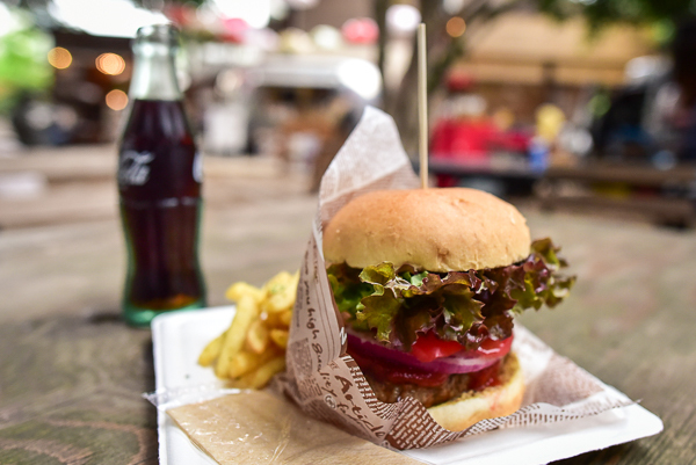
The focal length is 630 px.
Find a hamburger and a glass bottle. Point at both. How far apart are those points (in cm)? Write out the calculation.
Hamburger: at (440, 297), depth ≈ 30.4 cm
Glass bottle: at (158, 187), depth ≈ 41.1 cm
Gap across the image ≈ 17.8 cm
Depth gap = 41.1 − 30.4 = 10.7 cm
Straight-line distance = √(gap across the image² + depth gap²) = √(17.8² + 10.7²) = 20.8 cm
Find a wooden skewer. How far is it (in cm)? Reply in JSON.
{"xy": [422, 103], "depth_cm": 34.5}
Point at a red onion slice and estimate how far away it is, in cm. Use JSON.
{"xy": [413, 362], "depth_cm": 31.4}
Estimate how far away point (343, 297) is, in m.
0.32
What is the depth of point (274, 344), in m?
0.37
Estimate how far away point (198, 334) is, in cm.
39.6
